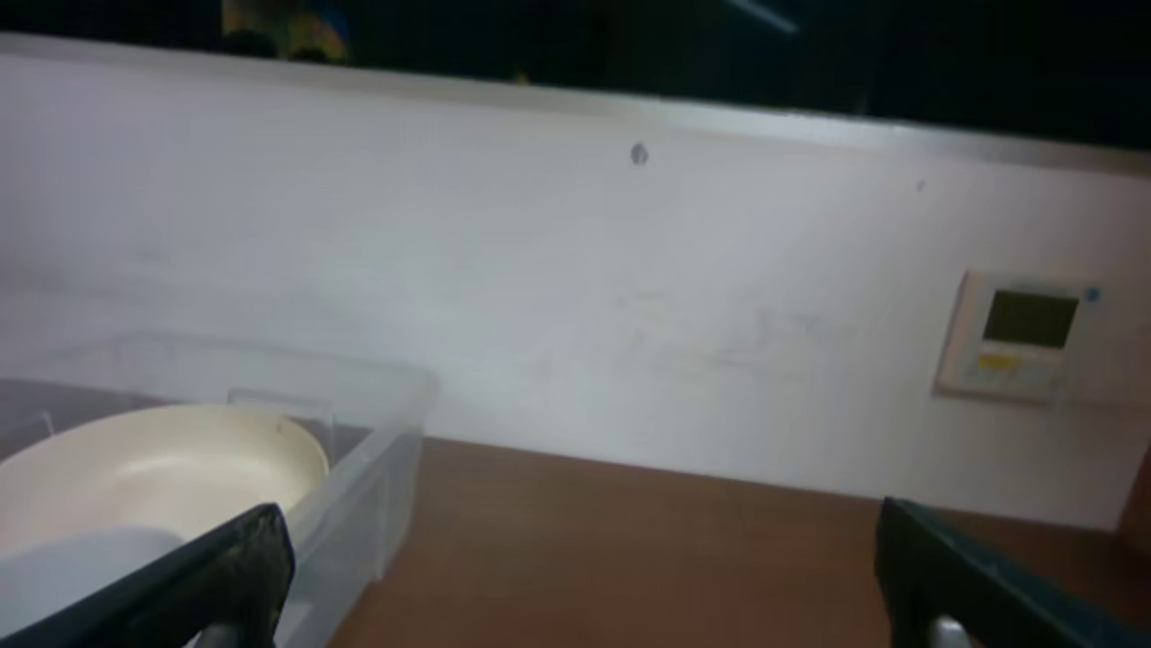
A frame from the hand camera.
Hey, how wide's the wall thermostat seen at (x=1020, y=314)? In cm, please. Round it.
Just about 12 cm.

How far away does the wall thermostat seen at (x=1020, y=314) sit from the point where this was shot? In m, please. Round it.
Looks like 0.56 m.

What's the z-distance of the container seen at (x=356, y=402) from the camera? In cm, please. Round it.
48 cm or so.

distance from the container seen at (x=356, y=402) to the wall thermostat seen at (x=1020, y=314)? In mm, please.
Best guess: 623 mm.

